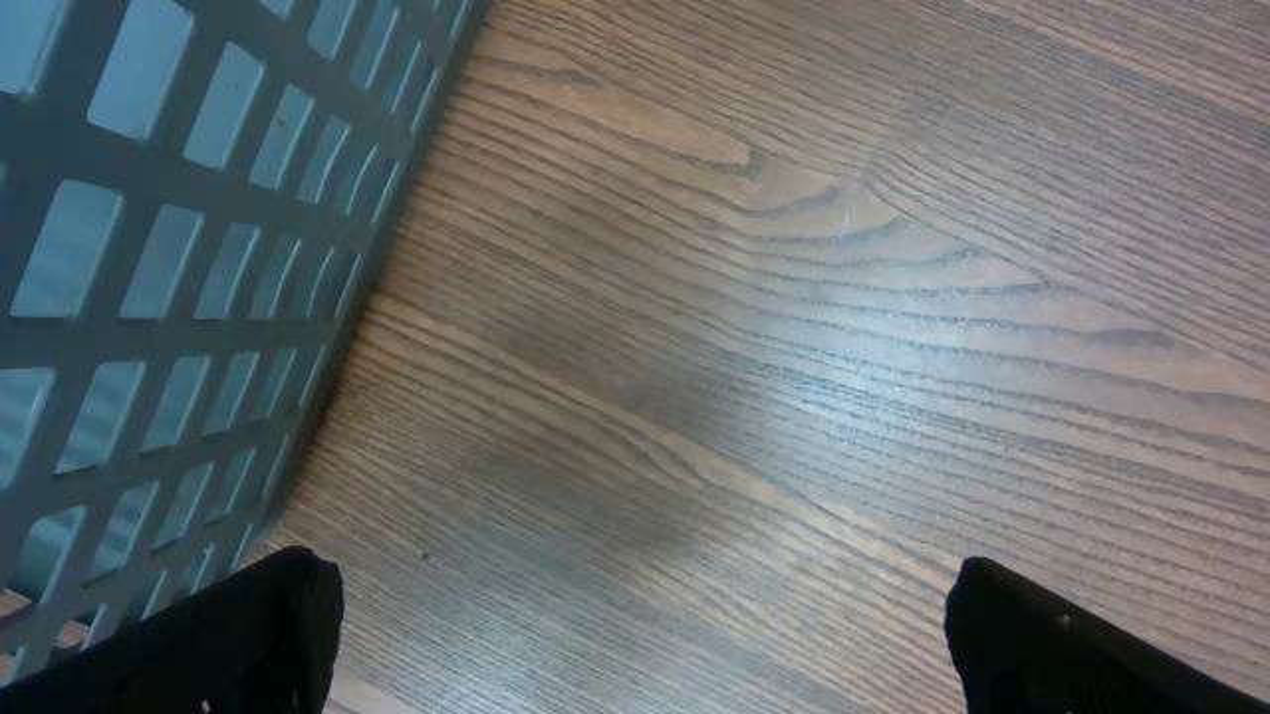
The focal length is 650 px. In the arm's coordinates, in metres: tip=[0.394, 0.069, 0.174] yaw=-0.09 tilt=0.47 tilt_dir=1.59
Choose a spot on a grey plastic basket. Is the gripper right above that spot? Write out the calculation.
Grey plastic basket: pixel (219, 121)
Going straight down, the gripper lands at: (658, 440)
Offset right in the picture ~ -0.092 m
Offset up in the picture ~ 0.085 m
Picture right, in the arm's axes = (cos(yaw), sin(yaw)) = (cos(-0.09), sin(-0.09)) = (0.996, -0.090)
Picture up, in the arm's axes = (-sin(yaw), cos(yaw)) = (0.090, 0.996)
Move = offset right * picture right + offset up * picture up = -0.092 * (0.996, -0.090) + 0.085 * (0.090, 0.996) = (-0.084, 0.093) m
Target = tip + move = (0.394, 0.069) + (-0.084, 0.093) = (0.310, 0.162) m
Distance to move = sqrt((-0.084)**2 + 0.093**2) = 0.125 m
Lined up (within 0.02 m)? 0.125 >= 0.02, so no
